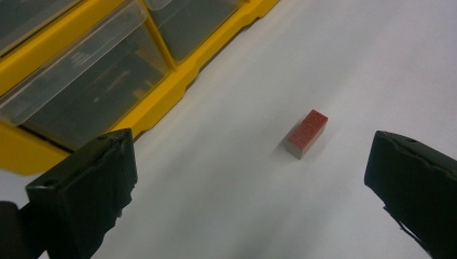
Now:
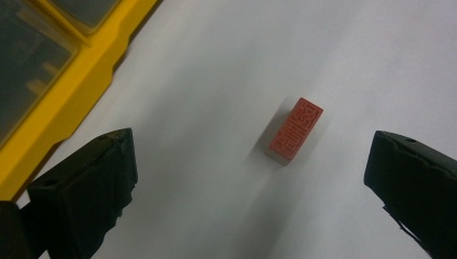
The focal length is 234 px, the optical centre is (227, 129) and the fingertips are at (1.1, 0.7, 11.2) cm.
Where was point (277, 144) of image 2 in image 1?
[294, 136]
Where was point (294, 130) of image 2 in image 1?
[306, 129]
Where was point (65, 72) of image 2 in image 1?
[157, 86]
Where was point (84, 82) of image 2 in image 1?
[168, 93]
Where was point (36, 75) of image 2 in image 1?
[139, 86]
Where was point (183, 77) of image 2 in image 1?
[232, 95]
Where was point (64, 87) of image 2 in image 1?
[154, 96]
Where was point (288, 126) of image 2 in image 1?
[302, 126]
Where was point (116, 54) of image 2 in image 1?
[190, 78]
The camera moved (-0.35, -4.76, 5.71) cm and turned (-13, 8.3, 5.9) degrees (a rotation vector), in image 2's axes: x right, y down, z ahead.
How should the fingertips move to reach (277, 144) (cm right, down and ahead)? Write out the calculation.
Match in image 1: (294, 136)
Lens distortion: small
Corrected for the turn = (294, 136) rotated by (13, -8.3, -5.9) degrees = (257, 78)
Shift in y = 78 - 144 = -66 px
Pixels from centre = 78 - 129 = -51 px
Depth = (focal length * move down - pixels from centre * move ahead) / shift = (234 * (-4.76) - (-51) * 5.71) / (-66) = (-1113.84 - (-291.21)) / (-66) = -822.63 / (-66) = 12.5 cm
Right of the camera = (x - centre x) * depth / focal length = (277 - 227) * 12.5 / 234 = 2.7 cm
Down from the camera = (y - centre y) * depth / focal length = (144 - 129) * 12.5 / 234 = 0.8 cm
From the fingertips = (right, down, depth) - fingertips = (2.7, 0.8, 12.5) - (1.1, 0.7, 11.2) = (1.6, 0.1, 1.3) cm
Between the fingers? maybe
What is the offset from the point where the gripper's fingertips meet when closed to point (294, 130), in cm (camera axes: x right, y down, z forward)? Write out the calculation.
Match in image 1: (306, 129)
Lens distortion: small
Corrected for the turn = (306, 129) rotated by (13, -8.3, -5.9) degrees = (268, 70)
Shift in y = 70 - 130 = -60 px
Pixels from centre = 70 - 129 = -59 px
Depth = (focal length * move down - pixels from centre * move ahead) / shift = (234 * (-4.76) - (-59) * 5.71) / (-60) = (-1113.84 - (-336.89)) / (-60) = -776.95 / (-60) = 12.9 cm
Right of the camera = (x - centre x) * depth / focal length = (294 - 227) * 12.9 / 234 = 3.7 cm
Down from the camera = (y - centre y) * depth / focal length = (130 - 129) * 12.9 / 234 = 0.1 cm
From the fingertips = (right, down, depth) - fingertips = (3.7, 0.1, 12.9) - (1.1, 0.7, 11.2) = (2.6, -0.6, 1.7) cm
Between the fingers? no
